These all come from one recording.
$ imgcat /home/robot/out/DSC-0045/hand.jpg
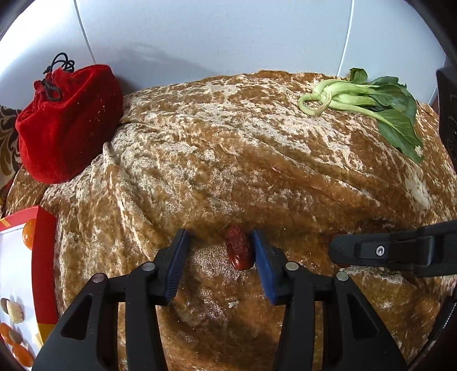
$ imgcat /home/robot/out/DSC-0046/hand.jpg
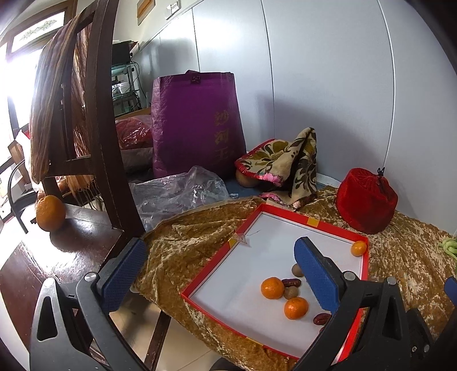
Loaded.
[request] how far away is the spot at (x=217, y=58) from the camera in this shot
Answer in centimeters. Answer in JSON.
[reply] {"estimate_cm": 59.5}
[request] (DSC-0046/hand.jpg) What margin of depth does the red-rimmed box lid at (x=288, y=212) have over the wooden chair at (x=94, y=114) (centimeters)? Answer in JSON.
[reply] {"estimate_cm": 14.9}
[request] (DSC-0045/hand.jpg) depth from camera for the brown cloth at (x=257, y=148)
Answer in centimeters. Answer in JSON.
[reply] {"estimate_cm": 12.7}
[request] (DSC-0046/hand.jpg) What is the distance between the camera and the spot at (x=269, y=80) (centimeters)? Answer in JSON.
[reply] {"estimate_cm": 49.0}
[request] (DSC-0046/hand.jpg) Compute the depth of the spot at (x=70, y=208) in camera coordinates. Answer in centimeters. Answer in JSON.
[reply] {"estimate_cm": 34.4}
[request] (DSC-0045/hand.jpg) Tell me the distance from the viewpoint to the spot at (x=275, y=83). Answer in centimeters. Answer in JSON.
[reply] {"estimate_cm": 20.5}
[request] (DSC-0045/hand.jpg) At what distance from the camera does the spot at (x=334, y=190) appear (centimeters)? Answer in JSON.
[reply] {"estimate_cm": 11.0}
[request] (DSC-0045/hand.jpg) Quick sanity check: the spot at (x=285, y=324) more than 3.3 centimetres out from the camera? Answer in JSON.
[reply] {"estimate": true}
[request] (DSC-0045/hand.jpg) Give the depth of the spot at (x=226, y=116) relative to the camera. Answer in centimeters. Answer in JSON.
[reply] {"estimate_cm": 17.1}
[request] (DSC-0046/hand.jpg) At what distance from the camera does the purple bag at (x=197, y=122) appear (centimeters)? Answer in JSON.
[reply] {"estimate_cm": 38.1}
